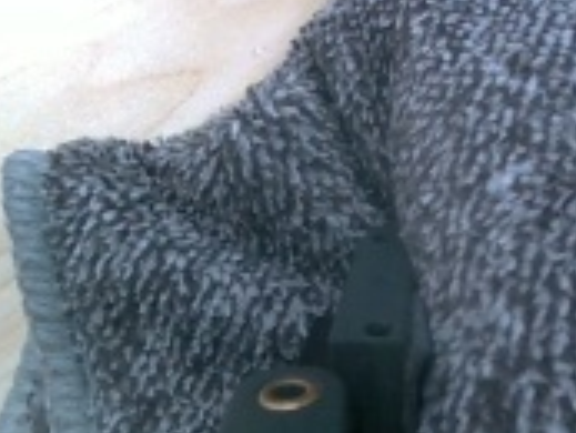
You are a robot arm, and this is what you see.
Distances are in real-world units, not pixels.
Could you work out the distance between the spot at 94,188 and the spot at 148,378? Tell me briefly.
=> It comes to 0.031 meters.
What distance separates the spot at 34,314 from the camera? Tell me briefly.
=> I'd say 0.111 meters.
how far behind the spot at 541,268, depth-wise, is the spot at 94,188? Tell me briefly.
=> 0.047 meters behind.
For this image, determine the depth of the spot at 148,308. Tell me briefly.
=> That's 0.107 meters.
